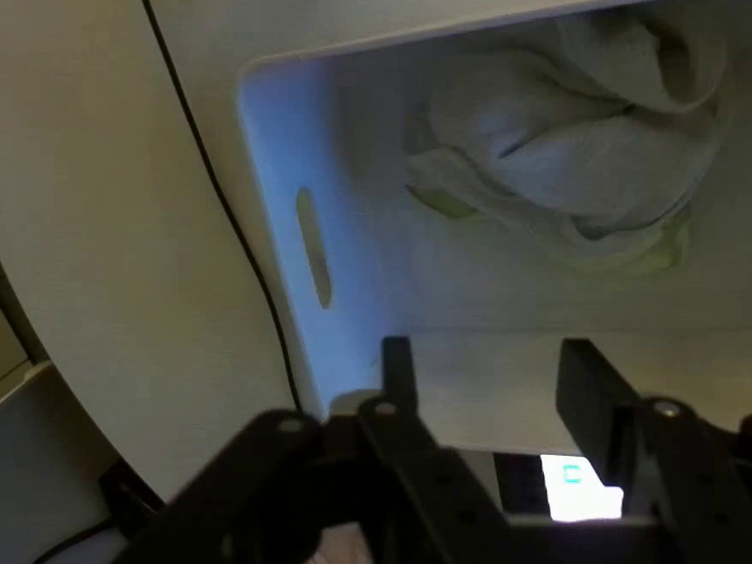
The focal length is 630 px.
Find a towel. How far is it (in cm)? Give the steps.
Location: (574, 124)
Opposite edges: (441, 78), (707, 168)
Apparent size = sqrt((707 - 441)^2 + (168 - 78)^2) = 281 px
Physical size: about 19.3 cm
Depth = focal length * physical size / apparent size = 630 * 19.3 / 281 = 43.3 cm
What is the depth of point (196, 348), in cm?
74.4
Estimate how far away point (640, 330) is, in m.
0.544
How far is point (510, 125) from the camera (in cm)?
41.2
